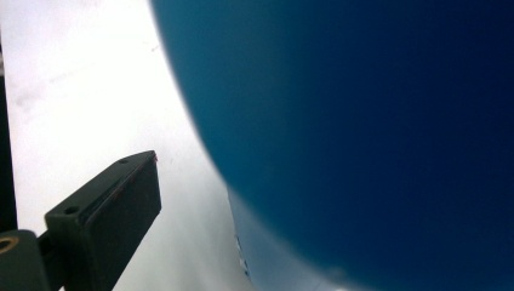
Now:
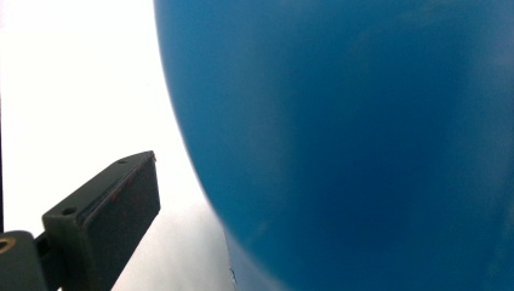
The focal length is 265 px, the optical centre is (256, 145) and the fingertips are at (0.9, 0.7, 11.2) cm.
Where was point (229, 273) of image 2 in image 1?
[235, 240]
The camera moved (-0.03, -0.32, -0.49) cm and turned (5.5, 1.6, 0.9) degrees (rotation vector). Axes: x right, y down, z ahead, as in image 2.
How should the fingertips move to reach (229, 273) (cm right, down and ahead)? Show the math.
Same point in image 1: (235, 240)
Lens distortion: small
Corrected for the turn = (235, 240) rotated by (-5.5, -1.6, -0.9) degrees = (228, 271)
Parallax in y = 271 - 273 = -2 px, too small to triangulate
Depth by eye ~ 15.4 cm
Right of the camera = (x - centre x) * depth / focal length = (229 - 256) * 15.4 / 265 = -1.6 cm
Down from the camera = (y - centre y) * depth / focal length = (273 - 145) * 15.4 / 265 = 7.4 cm
From the fingertips = (right, down, depth) - fingertips = (-1.6, 7.4, 15.4) - (0.9, 0.7, 11.2) = (-2.5, 6.7, 4.2) cm
Between the fingers? no
